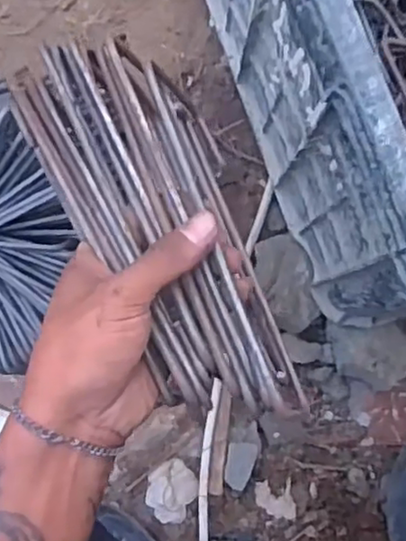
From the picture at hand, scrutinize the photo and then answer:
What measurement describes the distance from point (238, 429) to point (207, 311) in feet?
1.258

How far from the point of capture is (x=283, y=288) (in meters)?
0.663

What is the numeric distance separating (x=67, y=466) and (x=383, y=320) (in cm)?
41.7

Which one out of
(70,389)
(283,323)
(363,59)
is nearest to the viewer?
(70,389)

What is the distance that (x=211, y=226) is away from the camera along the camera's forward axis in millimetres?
307

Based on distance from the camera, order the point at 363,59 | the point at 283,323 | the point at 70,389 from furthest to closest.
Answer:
the point at 283,323
the point at 363,59
the point at 70,389

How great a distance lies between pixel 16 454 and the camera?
287mm

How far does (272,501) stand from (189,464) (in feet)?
0.298

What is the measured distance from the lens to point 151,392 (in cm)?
31.3

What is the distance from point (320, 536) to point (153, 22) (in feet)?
1.810

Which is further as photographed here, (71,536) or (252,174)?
(252,174)

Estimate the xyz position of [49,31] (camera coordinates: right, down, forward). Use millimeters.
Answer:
(-163, -251, 726)

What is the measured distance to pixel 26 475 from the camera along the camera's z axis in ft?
0.944

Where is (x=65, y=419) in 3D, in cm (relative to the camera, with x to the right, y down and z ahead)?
(-6.1, 6.6, 28.6)

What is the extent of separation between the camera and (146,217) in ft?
1.088

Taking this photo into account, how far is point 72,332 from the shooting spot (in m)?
0.286

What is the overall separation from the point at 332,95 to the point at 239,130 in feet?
1.027

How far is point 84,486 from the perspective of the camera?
0.300m

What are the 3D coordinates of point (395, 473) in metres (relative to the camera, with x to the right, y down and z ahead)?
(0.189, 0.201, 0.666)

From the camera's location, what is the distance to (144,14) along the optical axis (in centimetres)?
72.6

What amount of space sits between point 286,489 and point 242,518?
5.5 cm

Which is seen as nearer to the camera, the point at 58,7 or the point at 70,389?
the point at 70,389
